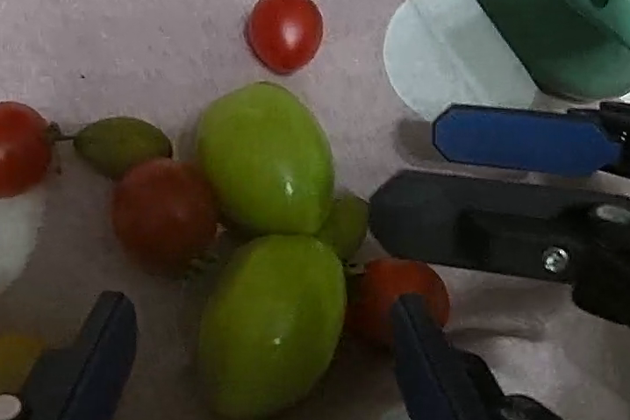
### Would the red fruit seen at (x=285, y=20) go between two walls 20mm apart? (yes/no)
no

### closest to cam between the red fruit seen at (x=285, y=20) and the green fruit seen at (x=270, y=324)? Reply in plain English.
The green fruit, I think.

